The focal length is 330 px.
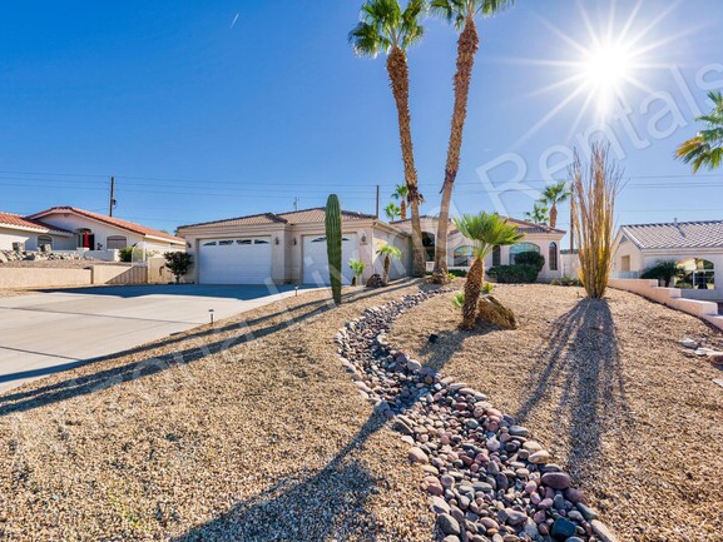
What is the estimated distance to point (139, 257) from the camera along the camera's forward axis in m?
23.0

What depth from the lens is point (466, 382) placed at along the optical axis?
418 cm

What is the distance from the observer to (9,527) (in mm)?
2031

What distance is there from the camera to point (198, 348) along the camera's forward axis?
538cm

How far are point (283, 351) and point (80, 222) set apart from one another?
3024 centimetres

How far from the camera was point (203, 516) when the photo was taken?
2.16m

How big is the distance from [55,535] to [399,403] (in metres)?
2.95

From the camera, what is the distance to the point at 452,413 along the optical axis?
3.71m

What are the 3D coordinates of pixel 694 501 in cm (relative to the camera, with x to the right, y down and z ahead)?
(250, 173, 238)

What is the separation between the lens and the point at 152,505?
2.23m

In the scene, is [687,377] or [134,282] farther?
[134,282]

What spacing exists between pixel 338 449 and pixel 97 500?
168 centimetres

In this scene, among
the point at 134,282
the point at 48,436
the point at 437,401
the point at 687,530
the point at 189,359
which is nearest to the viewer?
the point at 687,530

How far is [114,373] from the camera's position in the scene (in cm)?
444

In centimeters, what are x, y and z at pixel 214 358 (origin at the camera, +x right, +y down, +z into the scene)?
(-214, 129, 494)

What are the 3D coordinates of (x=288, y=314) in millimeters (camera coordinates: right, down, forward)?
(-1575, 965, 7312)

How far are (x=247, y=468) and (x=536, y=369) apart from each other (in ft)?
12.3

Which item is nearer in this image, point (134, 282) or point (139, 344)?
point (139, 344)

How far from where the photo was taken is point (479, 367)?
4.53 m

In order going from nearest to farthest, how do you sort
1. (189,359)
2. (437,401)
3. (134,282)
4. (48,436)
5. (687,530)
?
1. (687,530)
2. (48,436)
3. (437,401)
4. (189,359)
5. (134,282)

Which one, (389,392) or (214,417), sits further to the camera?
(389,392)

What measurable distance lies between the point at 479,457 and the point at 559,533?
0.80 meters

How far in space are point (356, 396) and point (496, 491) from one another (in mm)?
1692
